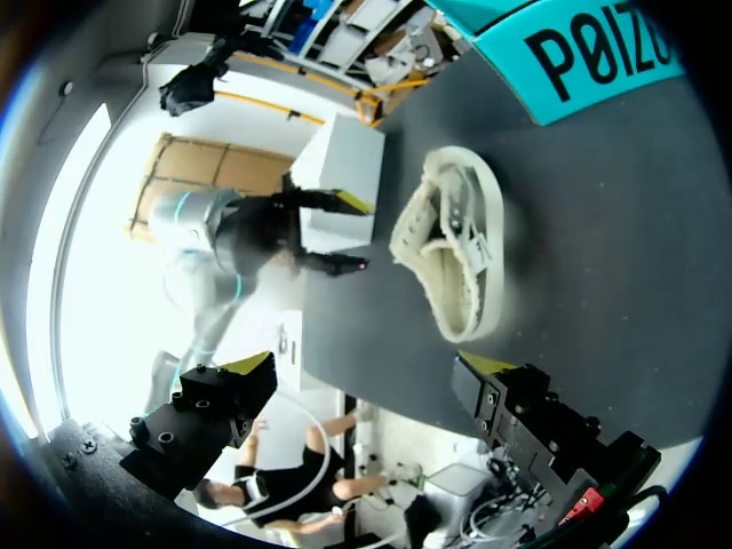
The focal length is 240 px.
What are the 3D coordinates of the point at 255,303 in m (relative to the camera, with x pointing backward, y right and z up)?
(-1.481, -0.725, -0.211)

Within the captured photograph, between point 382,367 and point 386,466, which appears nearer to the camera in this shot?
point 382,367

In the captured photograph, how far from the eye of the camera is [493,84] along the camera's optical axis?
0.269 meters

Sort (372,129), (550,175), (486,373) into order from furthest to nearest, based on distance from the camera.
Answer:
(372,129)
(550,175)
(486,373)

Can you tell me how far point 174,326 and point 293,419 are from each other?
106.0 centimetres

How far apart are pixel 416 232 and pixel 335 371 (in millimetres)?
426

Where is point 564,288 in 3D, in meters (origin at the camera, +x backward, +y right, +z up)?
(-0.187, 0.204, -0.018)

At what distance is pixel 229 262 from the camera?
0.721 ft

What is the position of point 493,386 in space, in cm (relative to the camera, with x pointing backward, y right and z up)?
(-7.0, 4.5, -4.1)

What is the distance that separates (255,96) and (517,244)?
2.463m

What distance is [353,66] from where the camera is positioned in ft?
6.199

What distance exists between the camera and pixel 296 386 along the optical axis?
1.180 meters

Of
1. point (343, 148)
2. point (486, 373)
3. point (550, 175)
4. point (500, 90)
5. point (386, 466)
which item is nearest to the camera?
point (486, 373)

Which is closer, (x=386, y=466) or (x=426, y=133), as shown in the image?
(x=426, y=133)

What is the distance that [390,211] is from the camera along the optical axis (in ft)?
1.568

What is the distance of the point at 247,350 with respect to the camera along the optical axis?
1405 millimetres

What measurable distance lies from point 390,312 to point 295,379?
101.5 cm

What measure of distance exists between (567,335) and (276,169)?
1.811 metres

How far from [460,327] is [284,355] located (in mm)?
1392

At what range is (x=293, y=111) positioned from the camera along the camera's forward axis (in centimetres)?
127.5

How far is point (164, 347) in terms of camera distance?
1084 millimetres

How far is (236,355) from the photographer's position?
1356 millimetres

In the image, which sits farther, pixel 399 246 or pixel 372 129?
pixel 372 129
